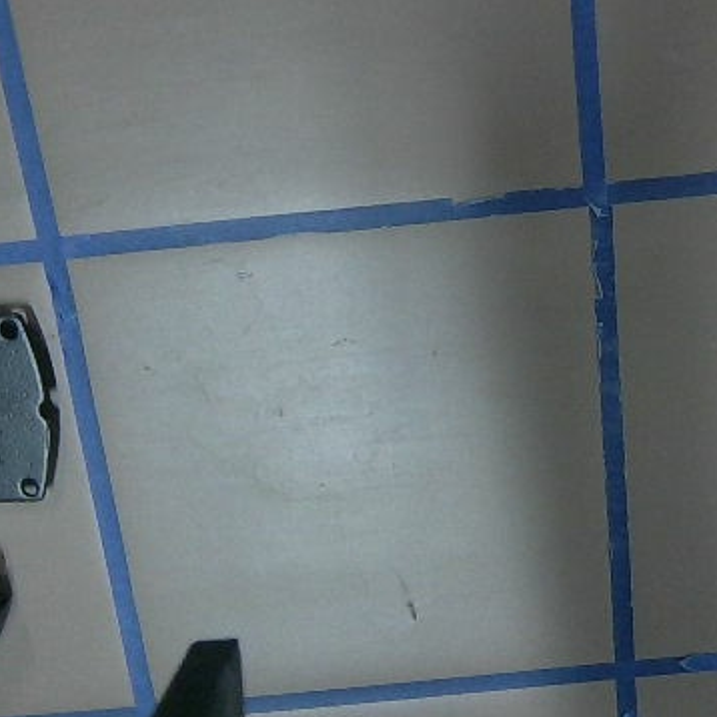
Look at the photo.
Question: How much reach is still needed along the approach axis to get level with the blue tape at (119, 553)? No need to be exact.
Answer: approx. 28 centimeters

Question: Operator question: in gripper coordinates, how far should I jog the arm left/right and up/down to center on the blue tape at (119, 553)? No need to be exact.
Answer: left 17 centimeters / down 9 centimeters

